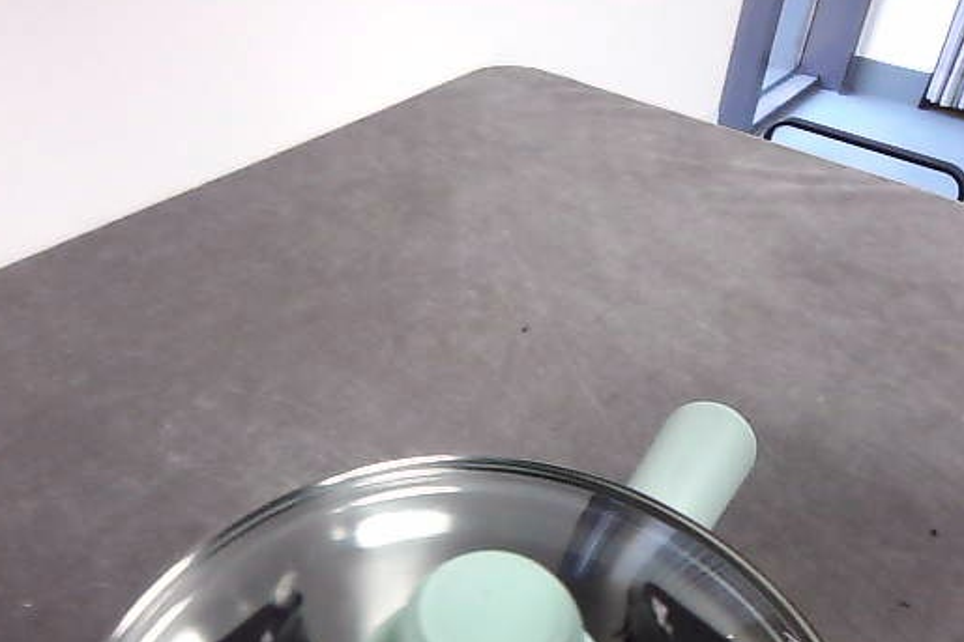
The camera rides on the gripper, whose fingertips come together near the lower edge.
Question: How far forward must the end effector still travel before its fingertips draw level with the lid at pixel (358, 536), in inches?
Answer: 3.5

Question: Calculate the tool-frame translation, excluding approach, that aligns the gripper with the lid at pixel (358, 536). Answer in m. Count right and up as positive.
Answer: -0.030, -0.036

